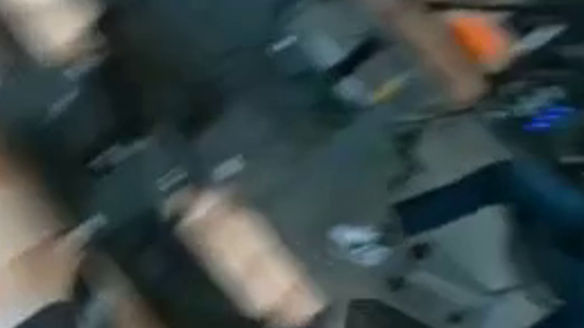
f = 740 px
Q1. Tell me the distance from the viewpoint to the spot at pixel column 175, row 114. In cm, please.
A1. The camera is separated from the spot at pixel column 175, row 114 by 42.9 cm.

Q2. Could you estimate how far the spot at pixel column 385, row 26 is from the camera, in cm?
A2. The depth of the spot at pixel column 385, row 26 is 162.1 cm.

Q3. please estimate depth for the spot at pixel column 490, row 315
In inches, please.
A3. From the viewpoint of this photo, the spot at pixel column 490, row 315 is 104.8 in away.

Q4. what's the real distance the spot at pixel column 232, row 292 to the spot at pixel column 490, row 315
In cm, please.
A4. The distance of the spot at pixel column 232, row 292 from the spot at pixel column 490, row 315 is about 231.1 cm.

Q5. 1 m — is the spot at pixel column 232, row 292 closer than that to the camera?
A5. yes

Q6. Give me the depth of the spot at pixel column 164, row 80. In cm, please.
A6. The depth of the spot at pixel column 164, row 80 is 40.8 cm.

